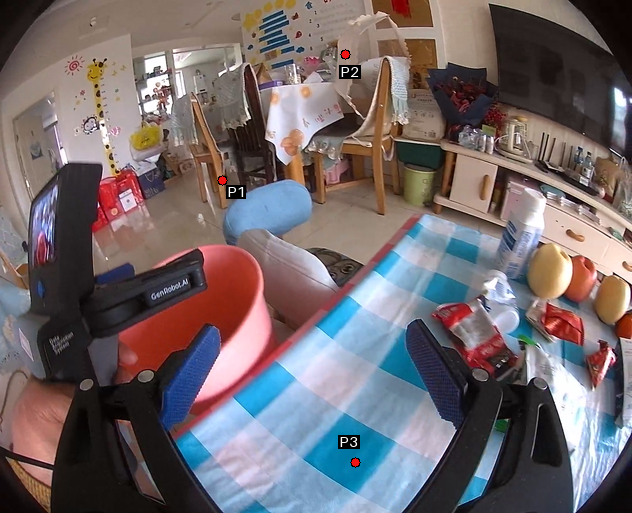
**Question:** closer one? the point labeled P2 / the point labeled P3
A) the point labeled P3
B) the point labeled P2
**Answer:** A

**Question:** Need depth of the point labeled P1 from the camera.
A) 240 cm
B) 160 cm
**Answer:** B

